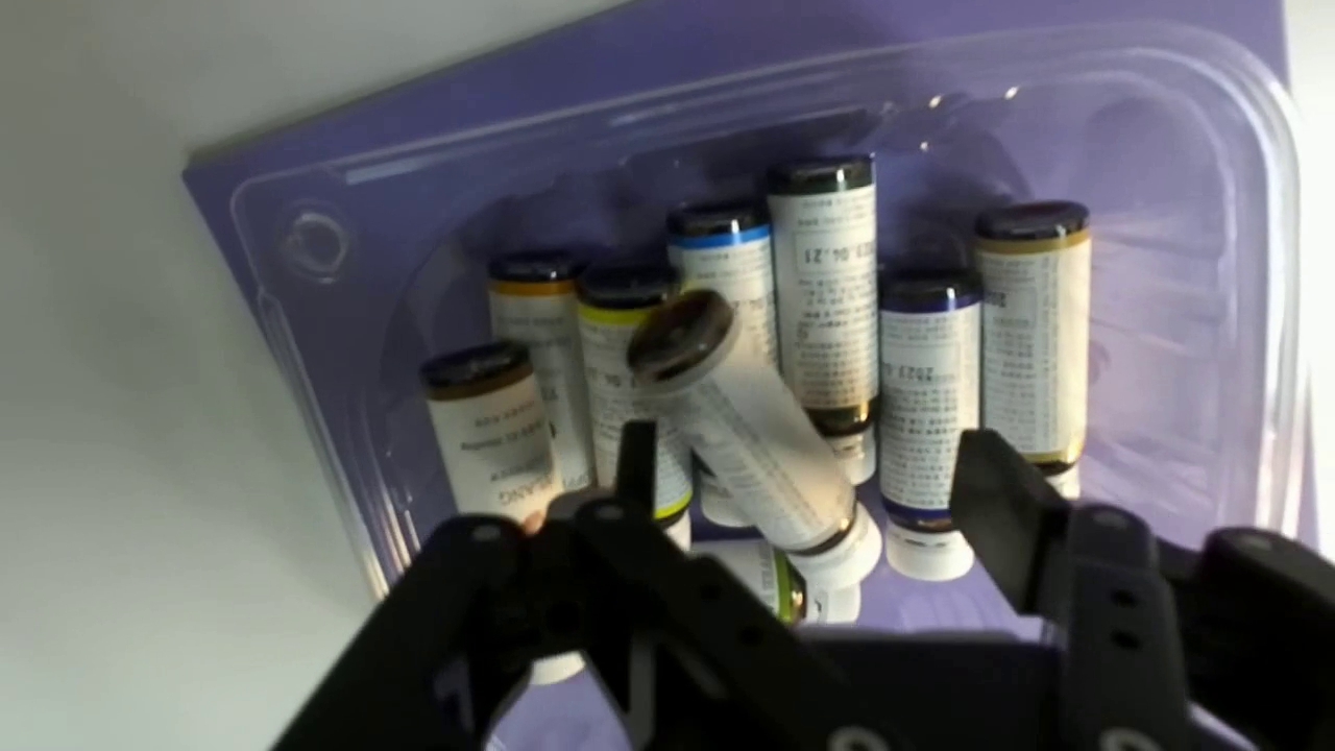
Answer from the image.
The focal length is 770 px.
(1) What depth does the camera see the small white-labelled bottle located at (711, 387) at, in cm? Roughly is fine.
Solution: The small white-labelled bottle located at (711, 387) sits about 15cm away.
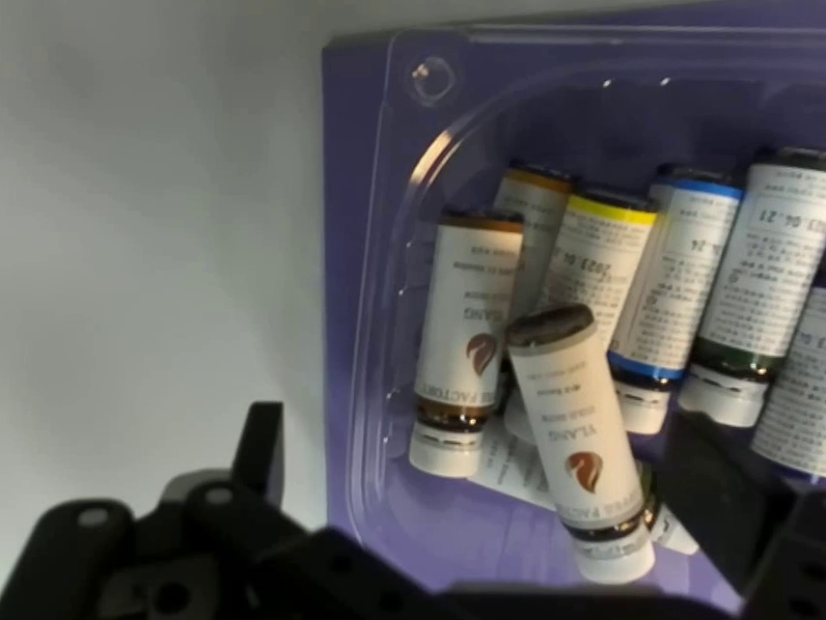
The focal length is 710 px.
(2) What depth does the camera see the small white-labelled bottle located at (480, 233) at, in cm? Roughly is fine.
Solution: The small white-labelled bottle located at (480, 233) sits about 19cm away.
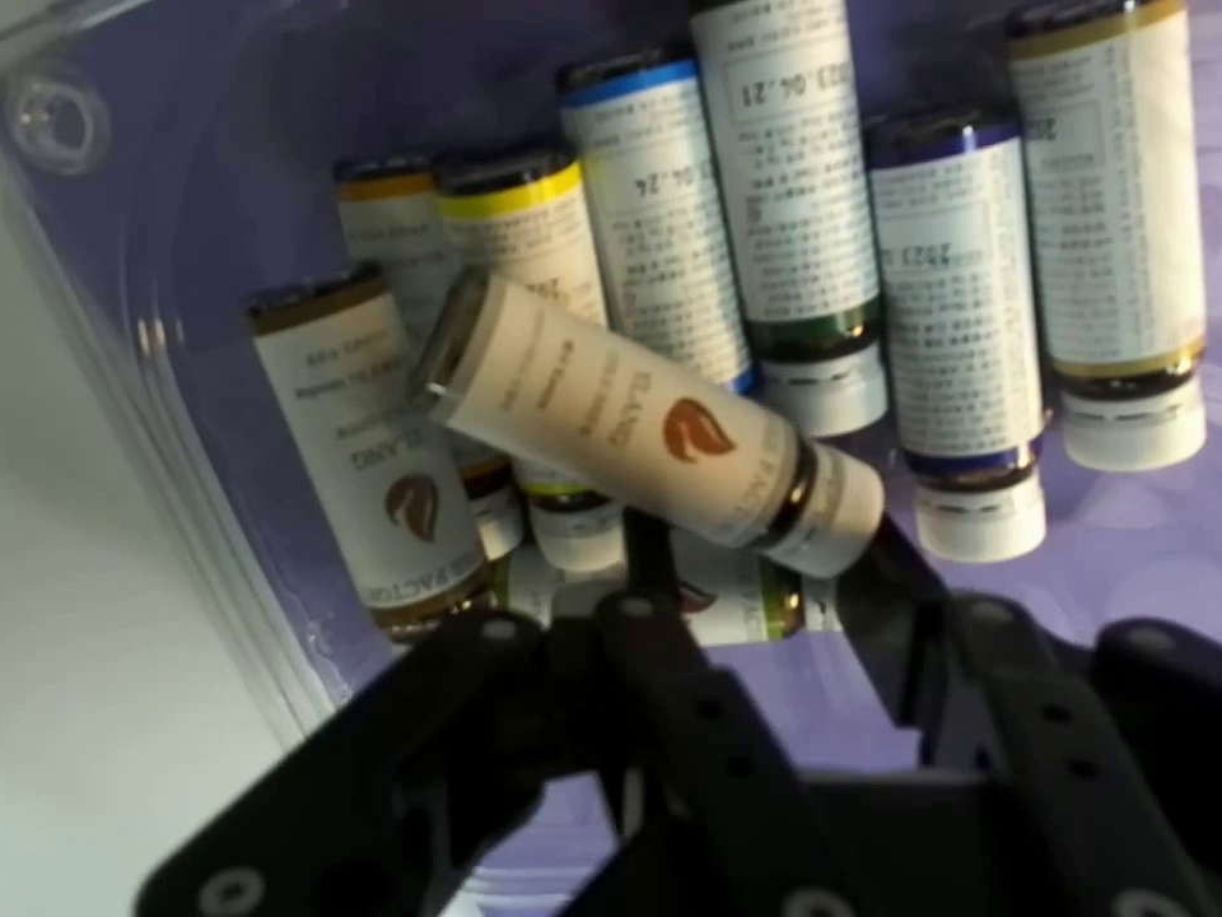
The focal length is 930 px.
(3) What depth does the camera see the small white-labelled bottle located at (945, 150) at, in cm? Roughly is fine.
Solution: The small white-labelled bottle located at (945, 150) sits about 14cm away.
